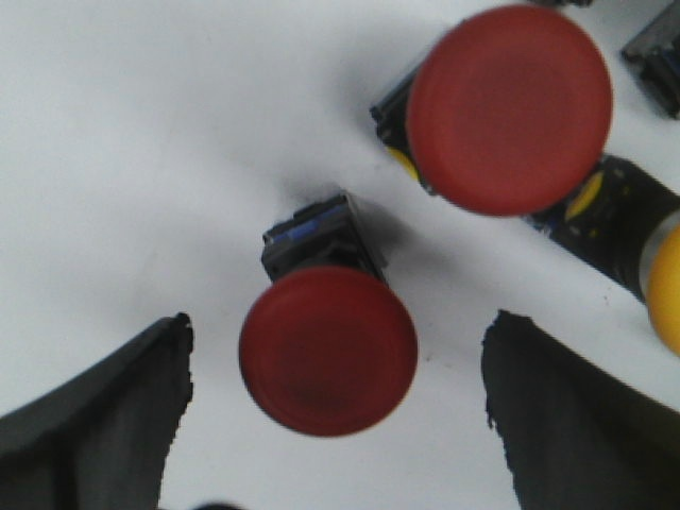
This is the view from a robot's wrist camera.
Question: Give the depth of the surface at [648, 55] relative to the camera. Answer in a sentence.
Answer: The camera is 156 millimeters from the surface at [648, 55].

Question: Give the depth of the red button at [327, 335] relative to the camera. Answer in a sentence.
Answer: The camera is 108 millimeters from the red button at [327, 335].

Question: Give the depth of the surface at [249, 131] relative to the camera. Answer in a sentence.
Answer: The camera is 174 millimeters from the surface at [249, 131].

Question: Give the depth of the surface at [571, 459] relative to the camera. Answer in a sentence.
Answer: The camera is 94 millimeters from the surface at [571, 459].

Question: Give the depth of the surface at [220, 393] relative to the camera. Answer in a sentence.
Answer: The camera is 200 millimeters from the surface at [220, 393].

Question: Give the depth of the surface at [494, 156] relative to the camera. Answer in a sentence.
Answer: The camera is 101 millimeters from the surface at [494, 156].

